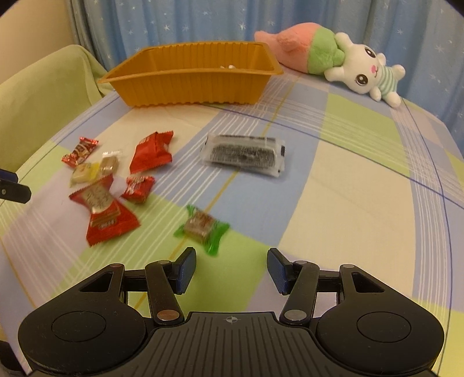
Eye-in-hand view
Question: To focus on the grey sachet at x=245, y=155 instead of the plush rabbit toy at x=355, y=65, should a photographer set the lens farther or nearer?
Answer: nearer

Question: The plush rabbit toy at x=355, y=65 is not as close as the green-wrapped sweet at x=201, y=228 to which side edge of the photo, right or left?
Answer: left

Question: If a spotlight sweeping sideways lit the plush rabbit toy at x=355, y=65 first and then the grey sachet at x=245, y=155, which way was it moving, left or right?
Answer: left

